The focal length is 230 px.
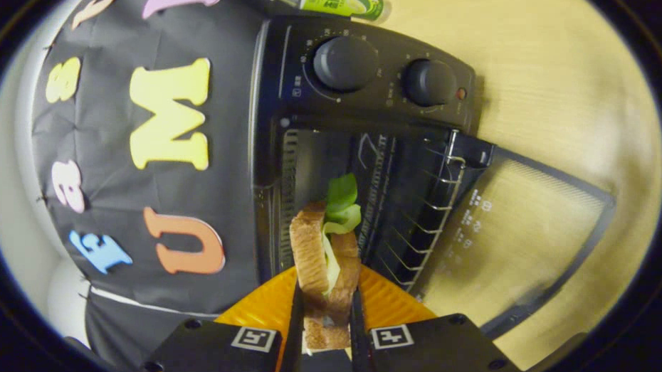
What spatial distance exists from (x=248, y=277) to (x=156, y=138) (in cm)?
62.9

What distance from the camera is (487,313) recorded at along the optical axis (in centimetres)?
15.1

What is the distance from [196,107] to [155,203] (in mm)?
384

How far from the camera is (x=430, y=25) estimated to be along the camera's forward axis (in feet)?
0.68

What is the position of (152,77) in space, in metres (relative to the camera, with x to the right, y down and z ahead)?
(-0.555, -0.376, 0.461)

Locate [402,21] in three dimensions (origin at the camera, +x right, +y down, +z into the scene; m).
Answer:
(0.117, -0.298, 0.257)

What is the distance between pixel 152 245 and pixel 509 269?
966 millimetres

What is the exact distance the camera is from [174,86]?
493 mm

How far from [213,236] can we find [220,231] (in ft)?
0.12

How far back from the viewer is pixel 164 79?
476 millimetres

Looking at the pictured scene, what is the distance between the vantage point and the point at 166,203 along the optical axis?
1.964 feet

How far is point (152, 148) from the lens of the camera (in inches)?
21.21

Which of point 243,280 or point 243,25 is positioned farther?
point 243,280

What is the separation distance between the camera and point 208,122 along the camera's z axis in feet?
1.82

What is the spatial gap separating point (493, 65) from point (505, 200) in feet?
0.47

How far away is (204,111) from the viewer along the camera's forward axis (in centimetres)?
54.1

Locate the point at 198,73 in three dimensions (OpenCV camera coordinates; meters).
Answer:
(-0.382, -0.368, 0.501)

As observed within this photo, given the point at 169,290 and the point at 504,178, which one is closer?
the point at 504,178

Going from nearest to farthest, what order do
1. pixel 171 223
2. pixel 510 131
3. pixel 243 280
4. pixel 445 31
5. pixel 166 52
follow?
pixel 510 131 → pixel 445 31 → pixel 166 52 → pixel 171 223 → pixel 243 280

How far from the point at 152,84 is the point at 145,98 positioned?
5.3cm

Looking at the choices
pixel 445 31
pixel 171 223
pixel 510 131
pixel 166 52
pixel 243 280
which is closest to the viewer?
pixel 510 131

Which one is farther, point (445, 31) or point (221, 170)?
point (221, 170)

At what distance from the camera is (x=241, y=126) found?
22.72 inches
